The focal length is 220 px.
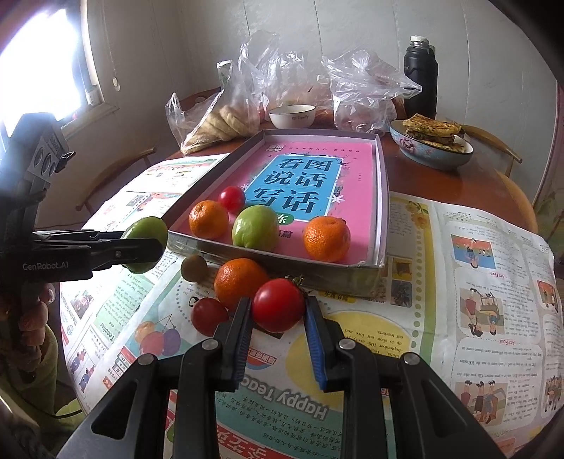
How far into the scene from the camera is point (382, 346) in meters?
0.133

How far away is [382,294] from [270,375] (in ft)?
0.358

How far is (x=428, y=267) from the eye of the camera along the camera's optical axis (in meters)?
0.171

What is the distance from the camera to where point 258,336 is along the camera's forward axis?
0.153 metres

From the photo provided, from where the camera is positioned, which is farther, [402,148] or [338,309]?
[402,148]

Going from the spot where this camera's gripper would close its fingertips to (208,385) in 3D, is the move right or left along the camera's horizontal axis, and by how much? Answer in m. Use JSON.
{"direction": "left", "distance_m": 0.025}

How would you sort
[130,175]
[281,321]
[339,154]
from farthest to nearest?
[130,175] → [339,154] → [281,321]

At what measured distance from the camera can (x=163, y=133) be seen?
1.021 metres

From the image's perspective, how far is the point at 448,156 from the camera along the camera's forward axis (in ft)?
0.838

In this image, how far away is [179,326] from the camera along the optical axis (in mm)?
165

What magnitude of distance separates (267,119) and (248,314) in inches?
23.79

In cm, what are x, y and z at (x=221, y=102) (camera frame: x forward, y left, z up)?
(41.4, 13.7, 33.7)

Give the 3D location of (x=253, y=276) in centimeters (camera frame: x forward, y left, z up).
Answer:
(15.3, 1.9, -2.1)

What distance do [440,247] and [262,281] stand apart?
0.186 meters

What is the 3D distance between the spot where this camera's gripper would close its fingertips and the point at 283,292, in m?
0.023

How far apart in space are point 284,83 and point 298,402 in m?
0.611

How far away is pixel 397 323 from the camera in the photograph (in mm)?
141

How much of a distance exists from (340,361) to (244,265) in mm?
102

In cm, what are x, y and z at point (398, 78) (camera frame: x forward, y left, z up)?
(31.4, -26.3, 36.9)

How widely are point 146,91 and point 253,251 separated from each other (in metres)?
1.306

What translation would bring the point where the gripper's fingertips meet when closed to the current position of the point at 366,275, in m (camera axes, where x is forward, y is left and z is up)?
(0.010, -0.058, 0.017)

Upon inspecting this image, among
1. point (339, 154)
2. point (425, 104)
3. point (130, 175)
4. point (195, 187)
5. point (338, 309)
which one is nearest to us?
point (338, 309)

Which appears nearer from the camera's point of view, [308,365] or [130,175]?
[308,365]

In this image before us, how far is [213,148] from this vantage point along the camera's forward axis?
1.579 feet

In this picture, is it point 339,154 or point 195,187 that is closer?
point 195,187

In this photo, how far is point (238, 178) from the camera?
310 millimetres

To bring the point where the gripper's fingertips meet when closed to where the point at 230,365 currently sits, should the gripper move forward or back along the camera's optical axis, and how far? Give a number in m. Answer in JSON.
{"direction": "back", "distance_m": 0.059}
